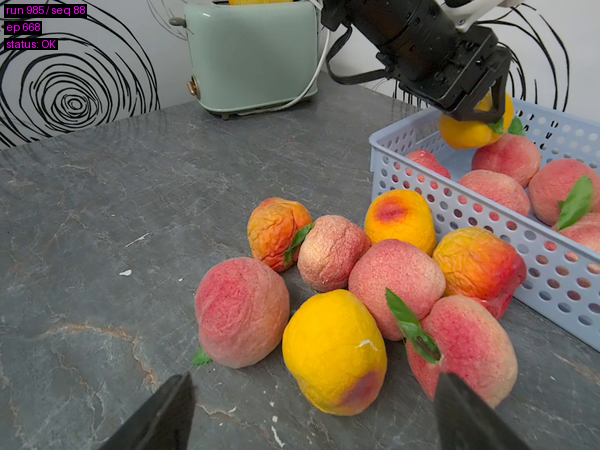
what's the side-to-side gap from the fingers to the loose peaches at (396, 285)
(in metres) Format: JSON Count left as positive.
{"left_m": -0.057}

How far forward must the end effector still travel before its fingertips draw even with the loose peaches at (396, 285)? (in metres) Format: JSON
{"answer_m": 0.117}

